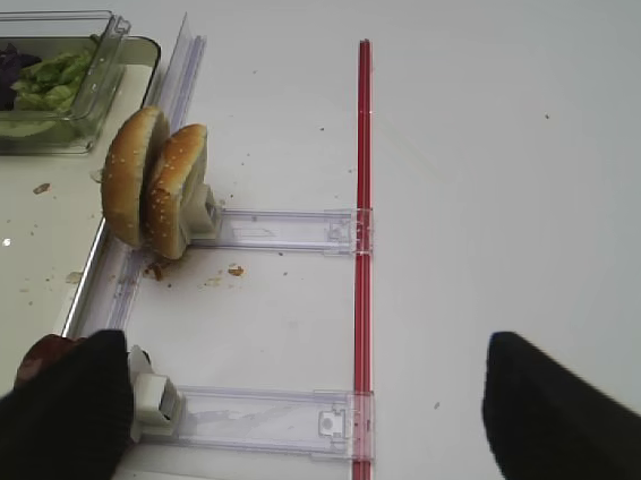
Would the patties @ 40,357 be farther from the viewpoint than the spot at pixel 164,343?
No
